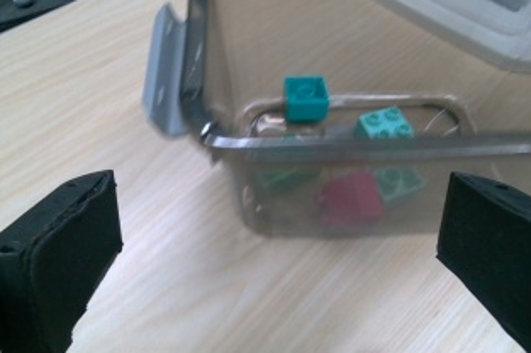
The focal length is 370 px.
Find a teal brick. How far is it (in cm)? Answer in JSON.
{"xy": [306, 97], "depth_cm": 29.2}
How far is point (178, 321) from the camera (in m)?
0.23
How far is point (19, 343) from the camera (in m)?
0.06
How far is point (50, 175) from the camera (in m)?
0.29
